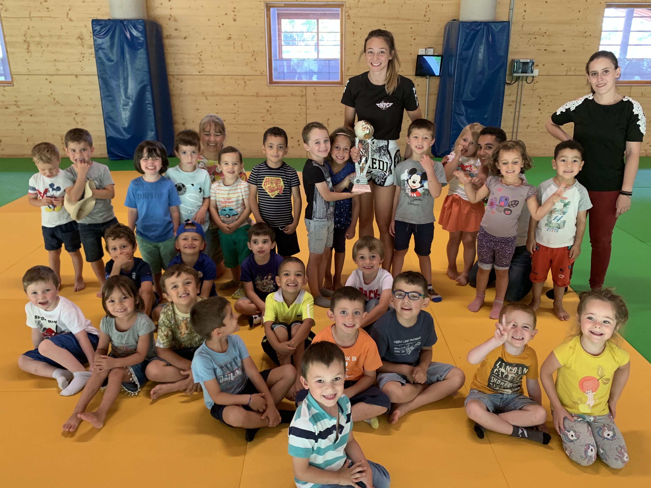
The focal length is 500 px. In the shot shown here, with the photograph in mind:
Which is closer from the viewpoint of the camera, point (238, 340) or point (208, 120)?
point (238, 340)

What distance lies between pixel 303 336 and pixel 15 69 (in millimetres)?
10287

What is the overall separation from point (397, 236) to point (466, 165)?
3.38 feet

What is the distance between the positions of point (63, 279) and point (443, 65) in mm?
8170

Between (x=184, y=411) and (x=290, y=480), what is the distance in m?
0.99

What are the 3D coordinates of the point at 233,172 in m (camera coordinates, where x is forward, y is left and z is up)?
(4.81, 0.88, 0.69)

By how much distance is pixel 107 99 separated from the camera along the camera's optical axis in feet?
33.4

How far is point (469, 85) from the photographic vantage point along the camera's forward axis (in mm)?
9870

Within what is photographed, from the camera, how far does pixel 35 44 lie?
34.3 feet

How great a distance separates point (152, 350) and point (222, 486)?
132 centimetres

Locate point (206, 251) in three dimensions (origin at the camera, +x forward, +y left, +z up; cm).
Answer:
(506, 120, -8)

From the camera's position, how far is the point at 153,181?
15.5 feet

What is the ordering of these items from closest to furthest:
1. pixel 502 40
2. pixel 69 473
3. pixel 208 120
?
1. pixel 69 473
2. pixel 208 120
3. pixel 502 40

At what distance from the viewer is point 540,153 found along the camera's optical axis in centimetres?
1105

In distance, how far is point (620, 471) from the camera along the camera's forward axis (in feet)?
9.42

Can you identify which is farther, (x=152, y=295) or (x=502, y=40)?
(x=502, y=40)

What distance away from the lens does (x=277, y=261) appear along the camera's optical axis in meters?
4.53

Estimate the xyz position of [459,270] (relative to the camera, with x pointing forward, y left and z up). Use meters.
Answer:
(5.63, -1.52, -0.30)

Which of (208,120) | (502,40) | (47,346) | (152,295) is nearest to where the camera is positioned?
(47,346)

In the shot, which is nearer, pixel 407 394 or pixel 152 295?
pixel 407 394

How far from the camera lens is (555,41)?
10259 mm

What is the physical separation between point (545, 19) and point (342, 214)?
26.6 ft

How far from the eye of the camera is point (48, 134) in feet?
35.9
